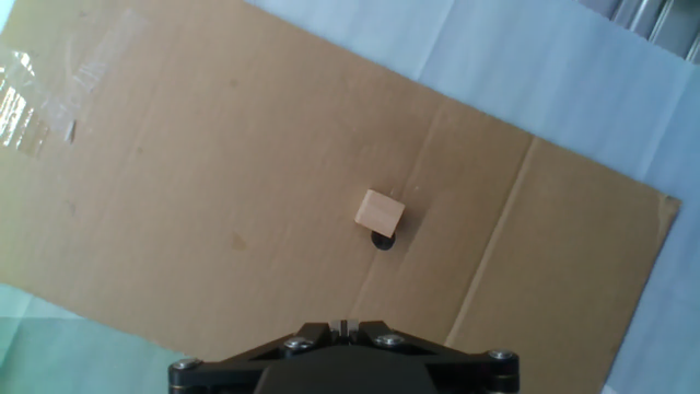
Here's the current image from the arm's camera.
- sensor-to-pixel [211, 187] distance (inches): 16.1
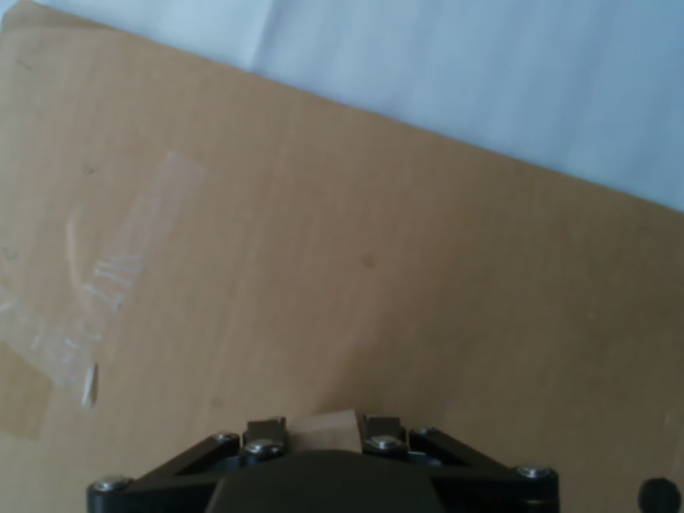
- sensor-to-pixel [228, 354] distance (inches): 11.5
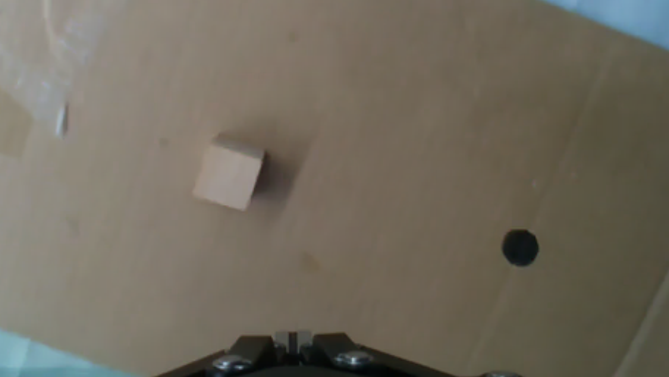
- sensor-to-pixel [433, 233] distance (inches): 15.2
